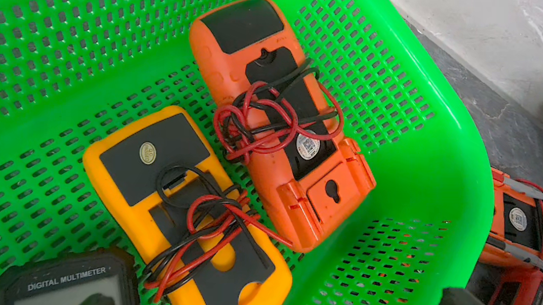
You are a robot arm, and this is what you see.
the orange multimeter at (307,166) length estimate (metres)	0.165
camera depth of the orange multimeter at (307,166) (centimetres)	24.6
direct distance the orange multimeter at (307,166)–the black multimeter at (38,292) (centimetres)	16.4
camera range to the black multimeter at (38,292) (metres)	0.159
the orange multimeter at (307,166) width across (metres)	0.087
